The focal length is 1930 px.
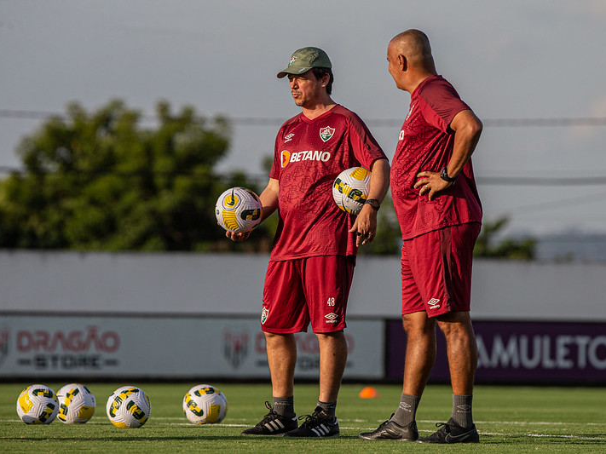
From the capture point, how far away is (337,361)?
12.5 m

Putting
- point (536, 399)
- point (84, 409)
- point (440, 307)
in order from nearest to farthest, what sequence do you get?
1. point (440, 307)
2. point (84, 409)
3. point (536, 399)

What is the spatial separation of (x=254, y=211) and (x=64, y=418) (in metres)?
2.07

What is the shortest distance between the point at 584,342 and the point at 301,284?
92.8 ft

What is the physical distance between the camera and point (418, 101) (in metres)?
11.8

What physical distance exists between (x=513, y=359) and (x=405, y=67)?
2829 centimetres

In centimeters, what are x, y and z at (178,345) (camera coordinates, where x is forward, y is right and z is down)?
(3911, -252, 240)

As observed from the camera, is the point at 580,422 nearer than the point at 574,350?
Yes

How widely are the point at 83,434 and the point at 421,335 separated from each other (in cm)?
220

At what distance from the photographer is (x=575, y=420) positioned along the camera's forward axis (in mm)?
18199

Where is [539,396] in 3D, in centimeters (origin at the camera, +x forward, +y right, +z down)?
(3131, 383, 275)

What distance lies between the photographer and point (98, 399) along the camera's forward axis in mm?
23536

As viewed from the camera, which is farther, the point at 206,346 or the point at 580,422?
the point at 206,346

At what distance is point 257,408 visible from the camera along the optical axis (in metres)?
21.2

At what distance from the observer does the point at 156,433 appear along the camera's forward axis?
1246 centimetres

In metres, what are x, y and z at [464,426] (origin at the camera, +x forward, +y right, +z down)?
(11.46, 0.96, 1.18)

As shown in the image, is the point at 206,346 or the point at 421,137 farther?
the point at 206,346

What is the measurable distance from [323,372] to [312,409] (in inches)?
358

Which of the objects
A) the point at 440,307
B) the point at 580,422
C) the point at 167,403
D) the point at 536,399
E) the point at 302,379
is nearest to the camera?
the point at 440,307

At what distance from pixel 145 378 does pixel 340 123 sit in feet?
87.1

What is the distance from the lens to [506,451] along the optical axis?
1054 centimetres

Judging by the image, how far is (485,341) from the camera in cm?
3974

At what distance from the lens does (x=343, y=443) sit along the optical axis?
11.4 metres
